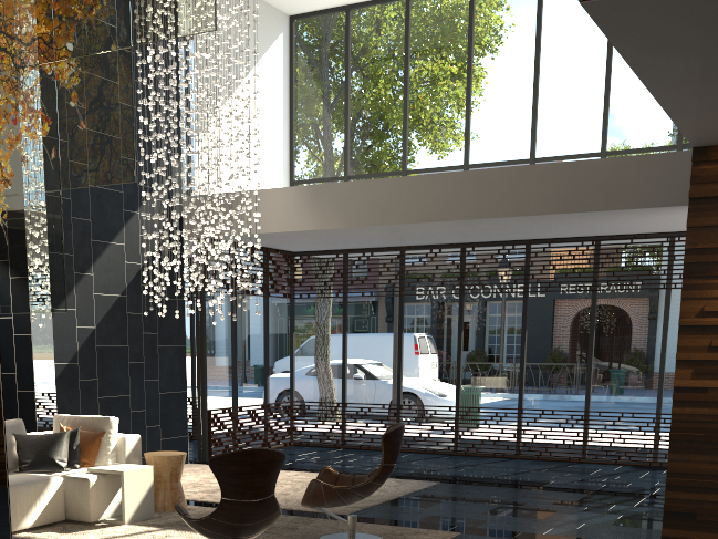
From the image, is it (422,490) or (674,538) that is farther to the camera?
(422,490)

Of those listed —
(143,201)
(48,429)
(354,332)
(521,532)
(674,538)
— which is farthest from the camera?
(354,332)

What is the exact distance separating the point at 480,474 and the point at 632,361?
8.26ft

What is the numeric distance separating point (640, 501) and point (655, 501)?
0.15 m

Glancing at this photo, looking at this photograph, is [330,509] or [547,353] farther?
[547,353]

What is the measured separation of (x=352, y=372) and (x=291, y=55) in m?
4.43

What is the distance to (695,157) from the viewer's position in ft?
23.1

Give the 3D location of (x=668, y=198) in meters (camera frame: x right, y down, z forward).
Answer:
(2.97, -0.62, 9.98)

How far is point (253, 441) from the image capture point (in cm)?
1312

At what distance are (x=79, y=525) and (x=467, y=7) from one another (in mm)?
8687

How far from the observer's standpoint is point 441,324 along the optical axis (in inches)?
526

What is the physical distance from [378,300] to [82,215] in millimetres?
4709

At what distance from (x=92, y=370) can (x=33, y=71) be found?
6057mm

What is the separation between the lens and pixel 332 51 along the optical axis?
14.4 m

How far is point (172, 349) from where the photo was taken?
11746 mm

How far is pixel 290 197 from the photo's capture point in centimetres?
1183

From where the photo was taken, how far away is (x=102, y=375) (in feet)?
34.6

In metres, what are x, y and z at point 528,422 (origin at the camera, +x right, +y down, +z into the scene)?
(2.23, 1.96, 12.64)

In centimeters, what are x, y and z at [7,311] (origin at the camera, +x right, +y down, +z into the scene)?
(-178, 20, 488)

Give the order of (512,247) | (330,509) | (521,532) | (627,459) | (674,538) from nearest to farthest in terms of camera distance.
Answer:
(674,538) → (521,532) → (330,509) → (627,459) → (512,247)

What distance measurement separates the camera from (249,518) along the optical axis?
545cm

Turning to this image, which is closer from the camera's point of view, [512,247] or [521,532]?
[521,532]

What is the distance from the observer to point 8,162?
16.1ft
